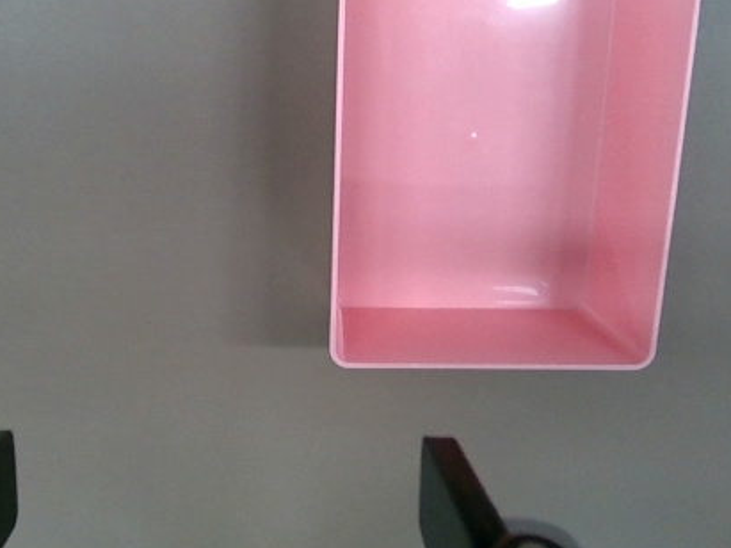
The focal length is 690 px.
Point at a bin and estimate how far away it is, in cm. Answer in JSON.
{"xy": [506, 335], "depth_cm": 55.0}
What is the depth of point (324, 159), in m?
0.577
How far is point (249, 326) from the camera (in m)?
0.606
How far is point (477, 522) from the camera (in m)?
0.114
